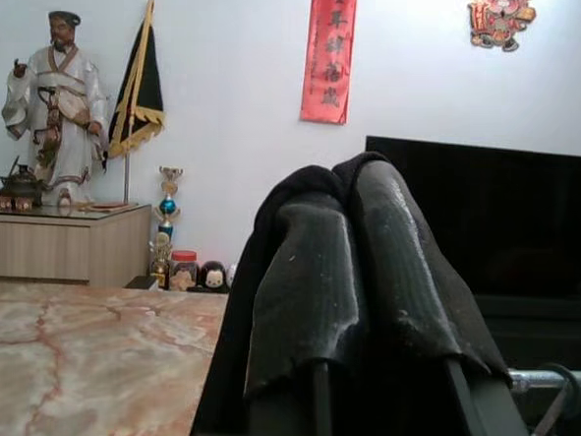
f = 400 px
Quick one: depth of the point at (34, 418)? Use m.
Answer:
The point at (34, 418) sits about 0.47 meters away.
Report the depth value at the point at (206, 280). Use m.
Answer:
About 1.52 meters.
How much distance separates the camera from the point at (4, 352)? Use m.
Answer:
Approximately 0.62 meters.
